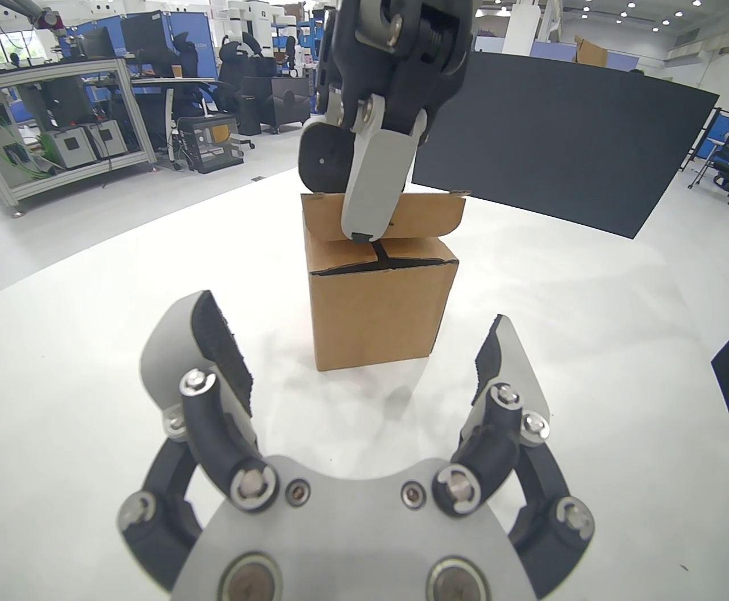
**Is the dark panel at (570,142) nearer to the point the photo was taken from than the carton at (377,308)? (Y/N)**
N.

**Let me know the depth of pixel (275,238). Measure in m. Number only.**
0.325

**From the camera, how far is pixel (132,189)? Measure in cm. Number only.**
226.1

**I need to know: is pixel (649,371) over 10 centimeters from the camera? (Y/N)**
Y.

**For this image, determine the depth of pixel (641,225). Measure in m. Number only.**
0.740

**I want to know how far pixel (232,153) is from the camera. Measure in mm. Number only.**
2797

